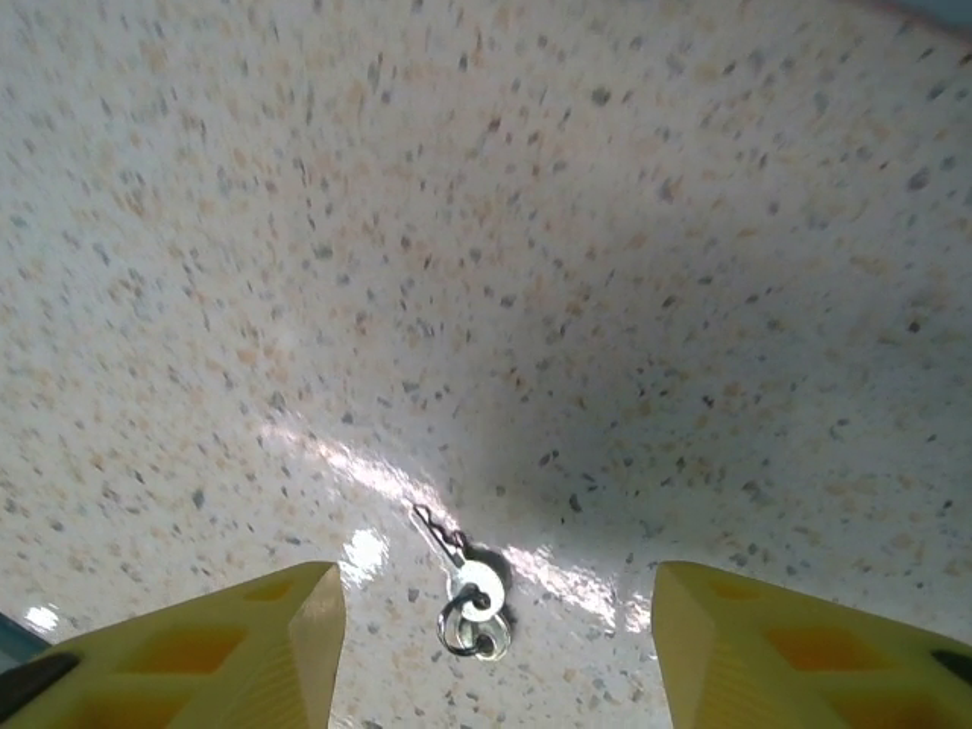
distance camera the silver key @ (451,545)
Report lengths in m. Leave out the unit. 0.139
